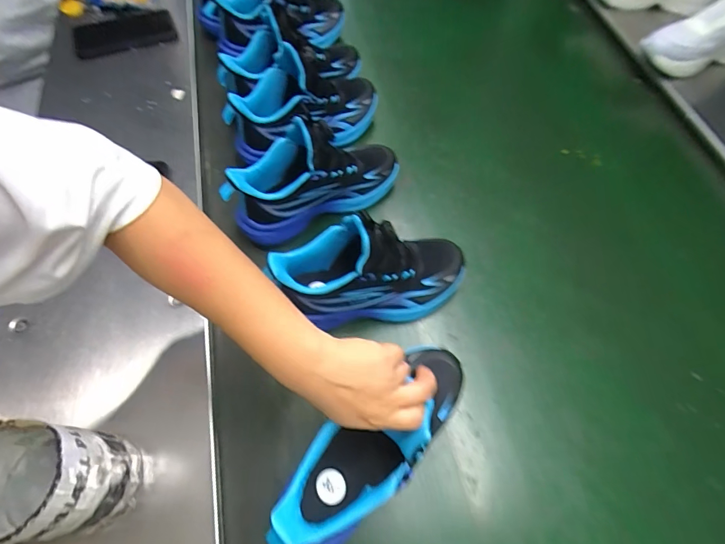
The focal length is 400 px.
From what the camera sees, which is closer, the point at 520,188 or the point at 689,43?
the point at 520,188

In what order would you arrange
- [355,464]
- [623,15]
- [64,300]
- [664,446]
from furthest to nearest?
[623,15], [64,300], [664,446], [355,464]

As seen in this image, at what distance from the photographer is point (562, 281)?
0.528 m

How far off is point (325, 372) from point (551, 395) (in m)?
0.299

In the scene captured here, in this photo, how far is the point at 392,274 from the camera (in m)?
0.433

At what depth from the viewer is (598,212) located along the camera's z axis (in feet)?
1.926

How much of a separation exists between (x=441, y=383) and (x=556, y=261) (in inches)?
10.31

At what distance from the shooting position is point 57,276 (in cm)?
25.8

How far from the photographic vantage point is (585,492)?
41.0 cm

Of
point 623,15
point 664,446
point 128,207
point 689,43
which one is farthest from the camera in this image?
point 623,15

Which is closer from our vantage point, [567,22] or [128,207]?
[128,207]

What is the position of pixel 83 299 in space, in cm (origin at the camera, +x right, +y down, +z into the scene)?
(-33.5, 3.3, 47.8)

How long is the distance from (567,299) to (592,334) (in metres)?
0.051

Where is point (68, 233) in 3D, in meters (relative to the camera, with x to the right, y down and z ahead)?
(-0.175, -0.023, 0.237)

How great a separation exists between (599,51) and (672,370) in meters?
0.780

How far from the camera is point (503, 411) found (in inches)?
17.67

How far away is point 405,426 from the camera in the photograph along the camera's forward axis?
0.324m

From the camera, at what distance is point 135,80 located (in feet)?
2.193

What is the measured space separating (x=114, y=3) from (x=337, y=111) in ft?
1.866

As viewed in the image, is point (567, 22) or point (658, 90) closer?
point (658, 90)

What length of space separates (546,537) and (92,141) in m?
0.514

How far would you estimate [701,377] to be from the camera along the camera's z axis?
0.478 m

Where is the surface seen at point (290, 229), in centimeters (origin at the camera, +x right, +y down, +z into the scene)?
(-9.5, -5.5, 52.4)
